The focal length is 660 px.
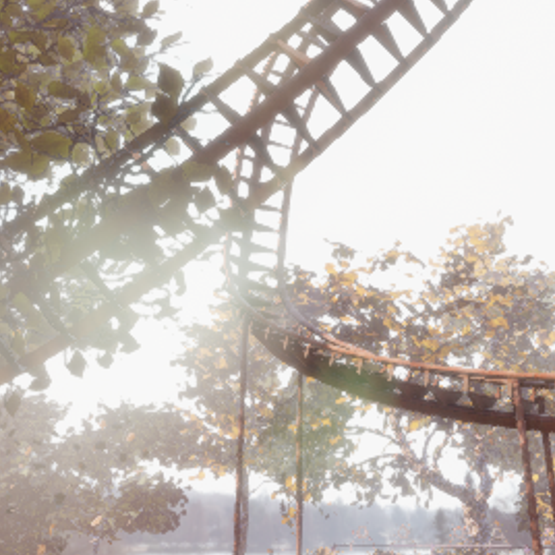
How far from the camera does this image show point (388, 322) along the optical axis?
47403mm

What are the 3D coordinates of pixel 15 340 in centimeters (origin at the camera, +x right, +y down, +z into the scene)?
(-386, 88, 999)

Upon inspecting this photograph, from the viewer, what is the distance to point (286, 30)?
41.7ft

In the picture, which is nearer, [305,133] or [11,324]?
[11,324]

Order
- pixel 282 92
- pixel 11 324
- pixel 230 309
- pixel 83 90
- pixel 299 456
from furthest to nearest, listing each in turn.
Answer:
pixel 230 309
pixel 299 456
pixel 83 90
pixel 282 92
pixel 11 324

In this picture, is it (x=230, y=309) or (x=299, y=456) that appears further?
(x=230, y=309)

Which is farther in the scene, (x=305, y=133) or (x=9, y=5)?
(x=305, y=133)

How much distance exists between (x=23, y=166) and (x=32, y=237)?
109 centimetres

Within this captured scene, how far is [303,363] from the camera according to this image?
18816mm

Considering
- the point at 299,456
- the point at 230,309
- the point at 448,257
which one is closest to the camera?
the point at 299,456

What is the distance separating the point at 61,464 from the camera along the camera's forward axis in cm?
7429

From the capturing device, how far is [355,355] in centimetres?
1645

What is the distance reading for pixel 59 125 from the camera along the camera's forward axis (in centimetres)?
1273

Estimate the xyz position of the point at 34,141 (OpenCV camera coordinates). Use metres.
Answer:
(-3.66, -2.09, 9.96)

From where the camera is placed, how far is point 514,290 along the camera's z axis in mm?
64419

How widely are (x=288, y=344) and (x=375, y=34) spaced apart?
8.82 m

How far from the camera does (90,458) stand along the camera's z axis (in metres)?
69.5

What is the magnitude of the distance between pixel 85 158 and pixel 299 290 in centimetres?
3227

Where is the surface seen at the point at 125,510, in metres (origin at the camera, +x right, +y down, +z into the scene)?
(-16.35, 24.77, 74.08)

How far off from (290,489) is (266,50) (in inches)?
1653

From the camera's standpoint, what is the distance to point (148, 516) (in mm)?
68767

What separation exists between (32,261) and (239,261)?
12899 mm

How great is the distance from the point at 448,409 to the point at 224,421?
173ft
